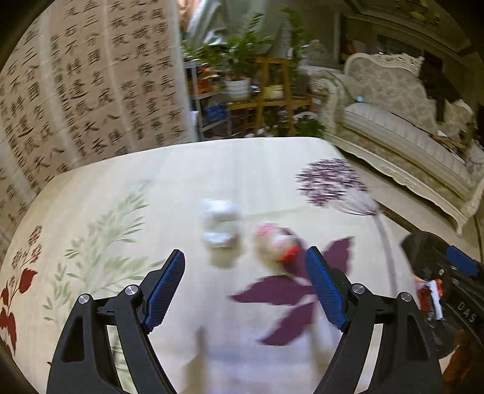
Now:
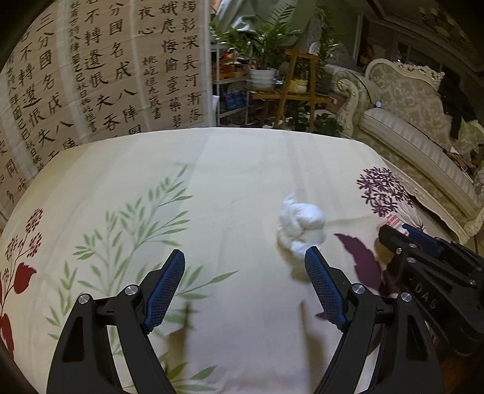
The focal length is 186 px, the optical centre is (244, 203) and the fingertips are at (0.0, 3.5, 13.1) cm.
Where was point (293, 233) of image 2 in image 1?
[205, 225]
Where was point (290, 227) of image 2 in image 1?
[205, 220]
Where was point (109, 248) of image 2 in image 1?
[88, 248]
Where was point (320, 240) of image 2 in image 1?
[233, 230]
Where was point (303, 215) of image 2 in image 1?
[212, 210]
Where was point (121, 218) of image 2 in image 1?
[98, 226]
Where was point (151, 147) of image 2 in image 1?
[123, 168]
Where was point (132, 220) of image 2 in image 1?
[106, 227]
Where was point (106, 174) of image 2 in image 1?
[88, 194]
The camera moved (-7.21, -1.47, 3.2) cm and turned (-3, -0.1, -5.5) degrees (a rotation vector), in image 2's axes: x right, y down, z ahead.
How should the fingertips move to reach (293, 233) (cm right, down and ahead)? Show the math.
In image 1: (205, 225)
Lens distortion: small
Corrected for the turn = (205, 225) rotated by (3, 0.1, 5.5) degrees = (204, 211)
Parallax in x = 204 - 293 = -89 px
Pixels from centre = 204 - 244 = -40 px
Depth = (focal length * move right - pixels from centre * move ahead) / parallax = (186 * (-7.21) - (-40) * 3.2) / (-89) = (-1341.06 - (-128)) / (-89) = -1213.06 / (-89) = 13.6 cm
Right of the camera = (x - centre x) * depth / focal length = (293 - 244) * 13.6 / 186 = 3.6 cm
Down from the camera = (y - centre y) * depth / focal length = (233 - 203) * 13.6 / 186 = 2.2 cm
Offset = (right, down, depth) - fingertips = (3.6, 2.2, 13.6) - (0.0, 3.5, 13.1) = (3.6, -1.3, 0.5) cm
Is that point where the fingertips would close? maybe
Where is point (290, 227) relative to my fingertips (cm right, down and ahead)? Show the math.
In image 1: (205, 220)
Lens distortion: small
Corrected for the turn = (205, 220) rotated by (3, 0.1, 5.5) degrees = (204, 206)
Parallax in x = 204 - 290 = -86 px
Pixels from centre = 204 - 244 = -40 px
Depth = (focal length * move right - pixels from centre * move ahead) / parallax = (186 * (-7.21) - (-40) * 3.2) / (-86) = (-1341.06 - (-128)) / (-86) = -1213.06 / (-86) = 14.1 cm
Right of the camera = (x - centre x) * depth / focal length = (290 - 244) * 14.1 / 186 = 3.5 cm
Down from the camera = (y - centre y) * depth / focal length = (227 - 203) * 14.1 / 186 = 1.8 cm
Offset = (right, down, depth) - fingertips = (3.5, 1.8, 14.1) - (0.0, 3.5, 13.1) = (3.5, -1.7, 1.0) cm
Is that point where the fingertips would close? maybe
